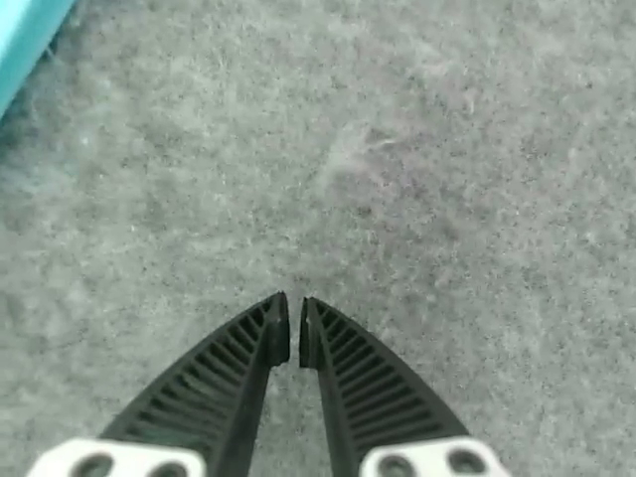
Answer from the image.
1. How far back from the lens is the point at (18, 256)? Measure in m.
0.139 m
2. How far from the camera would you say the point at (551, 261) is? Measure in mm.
169 mm
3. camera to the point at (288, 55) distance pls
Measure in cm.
16.6 cm
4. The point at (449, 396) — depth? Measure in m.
0.154 m
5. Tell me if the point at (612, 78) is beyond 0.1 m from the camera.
Yes
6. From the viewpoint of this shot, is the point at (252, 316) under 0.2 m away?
Yes
